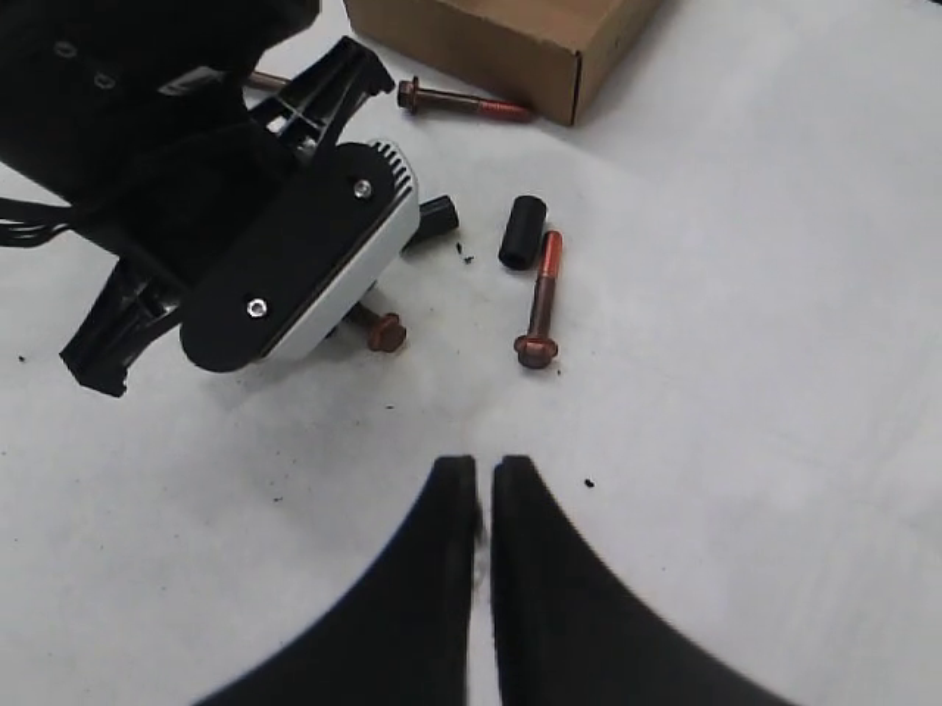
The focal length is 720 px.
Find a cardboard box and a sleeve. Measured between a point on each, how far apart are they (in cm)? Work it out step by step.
Cardboard box: pixel (501, 36), depth ≈ 36.4 cm
Sleeve: pixel (523, 230), depth ≈ 35.5 cm
Offset in the image plane ≈ 9.9 cm
Depth offset = 36.4 - 35.5 = 0.9 cm
Straight-line distance = √(offset in the image plane² + depth offset²) = √(9.9² + 0.9²) = 9.9 cm
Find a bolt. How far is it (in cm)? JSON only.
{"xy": [543, 294], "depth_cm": 34.5}
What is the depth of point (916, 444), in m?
0.316
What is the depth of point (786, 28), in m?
0.428
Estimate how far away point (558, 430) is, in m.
0.325
